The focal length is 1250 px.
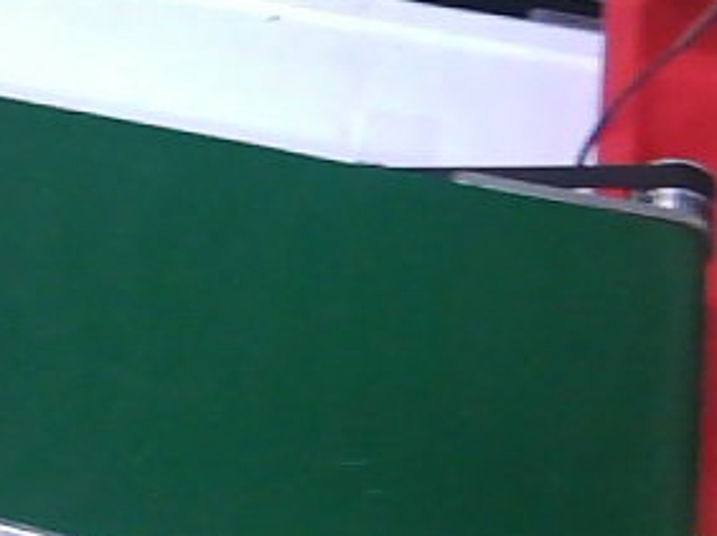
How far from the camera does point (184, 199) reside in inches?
15.03

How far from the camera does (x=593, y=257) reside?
38.2cm

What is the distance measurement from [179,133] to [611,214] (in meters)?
0.134

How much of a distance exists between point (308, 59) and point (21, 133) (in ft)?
0.551

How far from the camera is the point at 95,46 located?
1.721 ft

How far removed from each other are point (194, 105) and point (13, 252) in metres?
0.161

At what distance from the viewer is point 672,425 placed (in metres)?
0.349

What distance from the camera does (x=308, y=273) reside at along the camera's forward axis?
0.369 meters

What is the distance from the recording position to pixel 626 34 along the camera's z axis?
1.656 feet

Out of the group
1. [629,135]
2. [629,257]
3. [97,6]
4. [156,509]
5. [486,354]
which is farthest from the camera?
[97,6]

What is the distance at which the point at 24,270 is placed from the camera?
35.9 centimetres

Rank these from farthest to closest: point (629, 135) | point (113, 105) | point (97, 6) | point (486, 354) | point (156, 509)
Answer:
point (97, 6), point (113, 105), point (629, 135), point (486, 354), point (156, 509)

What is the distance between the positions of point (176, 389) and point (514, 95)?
23.8cm

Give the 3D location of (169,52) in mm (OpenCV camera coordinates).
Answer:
(-79, -90, 526)

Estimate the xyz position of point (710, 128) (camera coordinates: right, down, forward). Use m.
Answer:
(0.135, -0.053, 0.518)

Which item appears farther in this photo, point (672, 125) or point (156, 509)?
point (672, 125)

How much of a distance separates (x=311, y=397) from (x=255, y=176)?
0.266 feet

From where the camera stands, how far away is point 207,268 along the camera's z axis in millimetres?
367

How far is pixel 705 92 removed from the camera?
530 millimetres

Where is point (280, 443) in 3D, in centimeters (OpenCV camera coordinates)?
(-2.0, 4.7, 33.3)

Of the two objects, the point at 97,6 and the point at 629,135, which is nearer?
the point at 629,135

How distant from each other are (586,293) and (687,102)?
7.05 inches

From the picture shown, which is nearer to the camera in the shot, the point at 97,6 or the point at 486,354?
the point at 486,354
